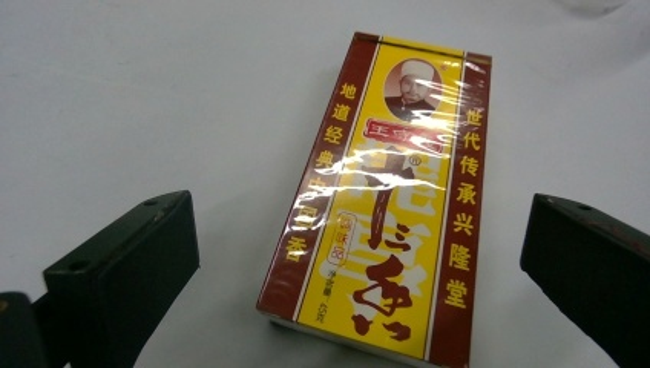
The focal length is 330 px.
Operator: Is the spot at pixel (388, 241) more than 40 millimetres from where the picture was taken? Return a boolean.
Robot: True
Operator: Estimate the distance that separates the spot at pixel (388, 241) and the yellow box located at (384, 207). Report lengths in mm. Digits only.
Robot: 11
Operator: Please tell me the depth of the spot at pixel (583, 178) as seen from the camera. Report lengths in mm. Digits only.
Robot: 137
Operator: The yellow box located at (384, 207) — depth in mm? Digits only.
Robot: 107
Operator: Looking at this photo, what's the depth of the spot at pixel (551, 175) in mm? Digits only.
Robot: 138
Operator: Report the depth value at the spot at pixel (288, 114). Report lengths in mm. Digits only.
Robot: 153
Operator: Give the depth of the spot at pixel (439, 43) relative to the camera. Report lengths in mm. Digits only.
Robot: 174
